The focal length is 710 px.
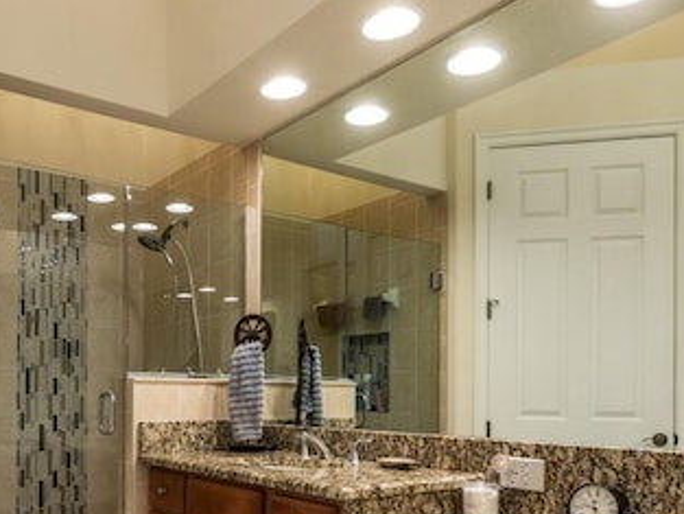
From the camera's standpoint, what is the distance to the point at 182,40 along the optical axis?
9.18 ft

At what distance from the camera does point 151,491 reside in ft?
8.73

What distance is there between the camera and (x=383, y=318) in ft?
8.74

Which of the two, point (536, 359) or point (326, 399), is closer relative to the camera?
point (536, 359)

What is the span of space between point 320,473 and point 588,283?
3.05 ft

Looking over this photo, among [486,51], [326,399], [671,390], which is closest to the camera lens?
[671,390]

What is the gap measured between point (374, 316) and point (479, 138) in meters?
0.74

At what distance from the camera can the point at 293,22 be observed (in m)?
2.29

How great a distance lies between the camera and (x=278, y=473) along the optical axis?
2.13 metres

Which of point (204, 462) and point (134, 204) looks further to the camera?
point (134, 204)

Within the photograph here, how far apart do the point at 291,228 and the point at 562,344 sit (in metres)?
1.34

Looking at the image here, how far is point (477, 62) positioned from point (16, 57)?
5.12 ft

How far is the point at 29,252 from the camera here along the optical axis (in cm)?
270

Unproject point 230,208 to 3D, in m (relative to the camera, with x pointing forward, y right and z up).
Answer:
(3.23, -0.52, 0.22)

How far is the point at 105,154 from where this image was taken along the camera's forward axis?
12.4ft

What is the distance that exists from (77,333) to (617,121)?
6.73ft

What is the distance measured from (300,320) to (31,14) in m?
1.58

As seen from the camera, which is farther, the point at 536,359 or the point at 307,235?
the point at 307,235

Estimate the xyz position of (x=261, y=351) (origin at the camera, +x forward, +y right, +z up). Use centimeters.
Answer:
(283, -33, -38)

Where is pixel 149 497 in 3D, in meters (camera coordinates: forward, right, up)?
(2.67, -0.75, -0.95)

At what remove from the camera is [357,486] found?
188 centimetres

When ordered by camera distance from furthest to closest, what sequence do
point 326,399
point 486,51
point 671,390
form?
point 326,399, point 486,51, point 671,390

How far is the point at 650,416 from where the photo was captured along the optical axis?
6.27 ft
